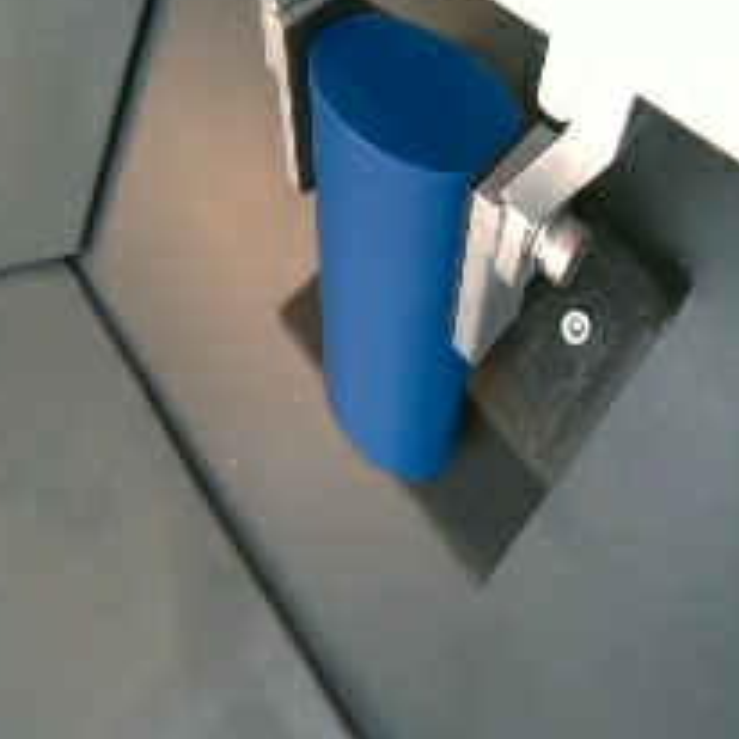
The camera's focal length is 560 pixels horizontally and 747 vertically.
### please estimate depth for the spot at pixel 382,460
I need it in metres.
0.180 m

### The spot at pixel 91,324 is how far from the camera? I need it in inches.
14.5 in

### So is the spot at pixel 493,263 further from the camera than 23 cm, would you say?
no

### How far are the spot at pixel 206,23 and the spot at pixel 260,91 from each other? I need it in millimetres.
48 mm

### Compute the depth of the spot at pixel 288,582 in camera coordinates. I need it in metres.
0.314 m

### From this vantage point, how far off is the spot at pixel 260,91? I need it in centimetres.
28.2 cm

